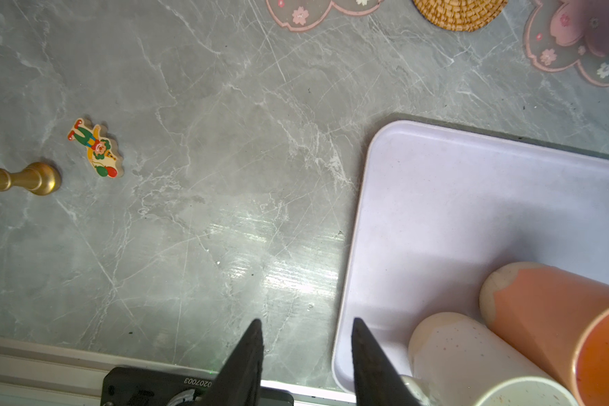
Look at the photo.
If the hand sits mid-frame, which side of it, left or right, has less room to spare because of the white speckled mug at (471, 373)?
Right

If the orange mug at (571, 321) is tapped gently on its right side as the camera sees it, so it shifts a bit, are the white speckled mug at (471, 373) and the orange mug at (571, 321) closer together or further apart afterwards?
Closer together

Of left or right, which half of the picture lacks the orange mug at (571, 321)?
Left

